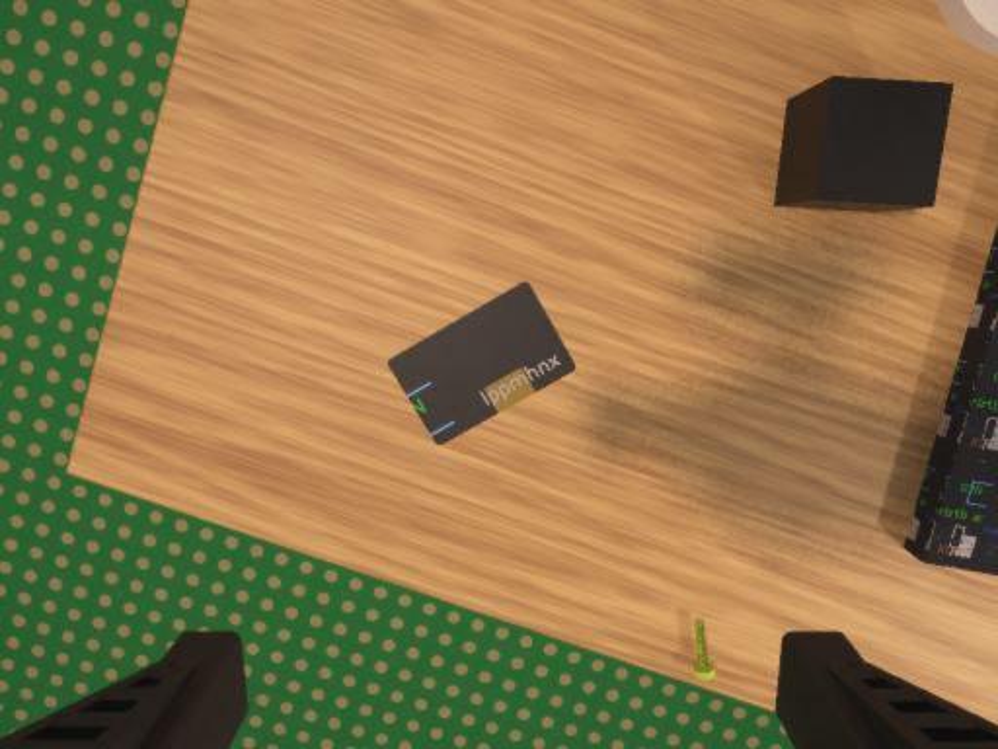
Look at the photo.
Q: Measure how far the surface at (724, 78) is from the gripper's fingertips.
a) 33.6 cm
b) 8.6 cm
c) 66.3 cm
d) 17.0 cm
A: a)
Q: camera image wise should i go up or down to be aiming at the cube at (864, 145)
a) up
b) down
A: a)
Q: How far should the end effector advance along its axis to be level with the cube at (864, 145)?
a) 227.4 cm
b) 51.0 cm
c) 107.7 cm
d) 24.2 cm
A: d)
